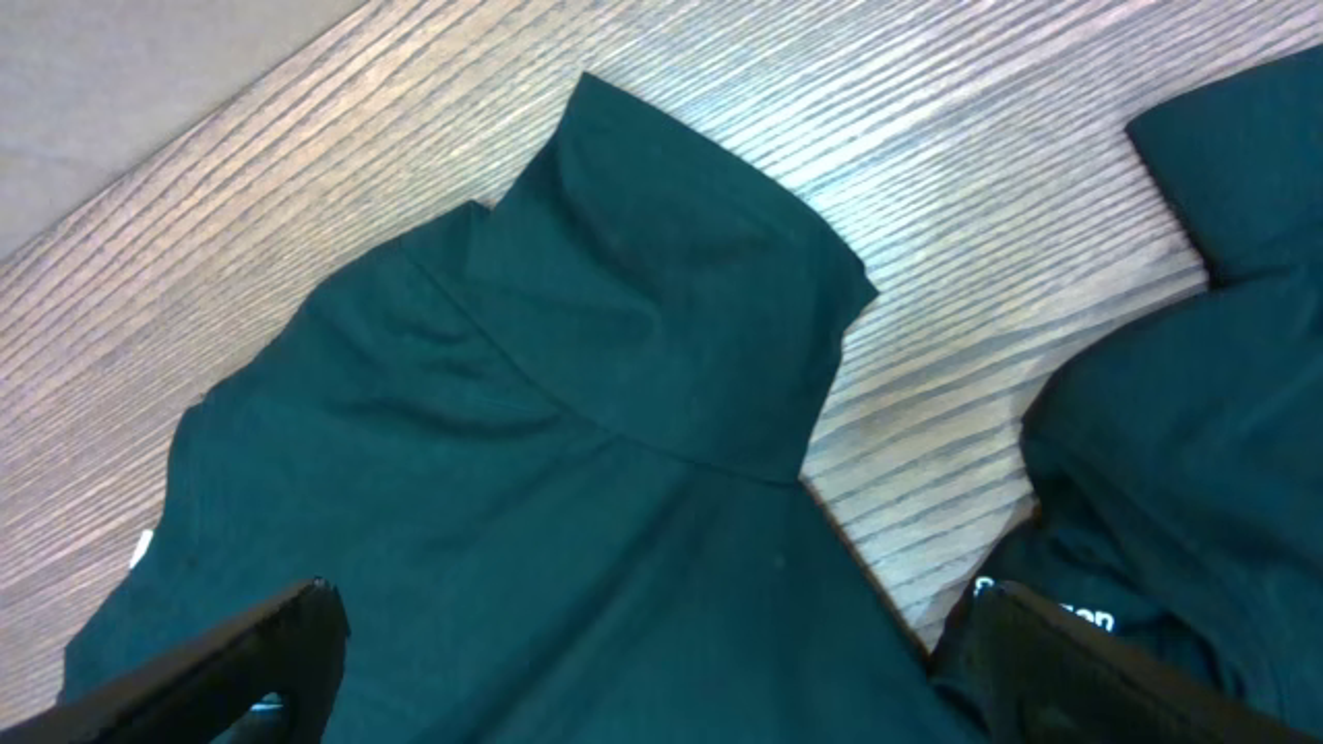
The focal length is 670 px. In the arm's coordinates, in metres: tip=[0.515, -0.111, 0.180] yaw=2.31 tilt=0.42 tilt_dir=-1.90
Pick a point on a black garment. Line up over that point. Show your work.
Black garment: pixel (1173, 424)
Spot straight below the gripper: (752, 429)
Gap right in the picture ~ 0.146 m
Gap up in the picture ~ 0.009 m
Picture right, in the arm's axes = (cos(yaw), sin(yaw)) = (cos(2.31), sin(2.31)) = (-0.674, 0.739)
Picture up, in the arm's axes = (-sin(yaw), cos(yaw)) = (-0.739, -0.674)
Move = gap right * picture right + gap up * picture up = 0.146 * (-0.674, 0.739) + 0.009 * (-0.739, -0.674) = (-0.105, 0.102) m
New position = tip + move = (0.515, -0.111) + (-0.105, 0.102) = (0.410, -0.009) m
Length of the move = sqrt((-0.105)**2 + 0.102**2) = 0.146 m
Lined up to begin with (within 0.02 m)? 0.146 >= 0.02, so no
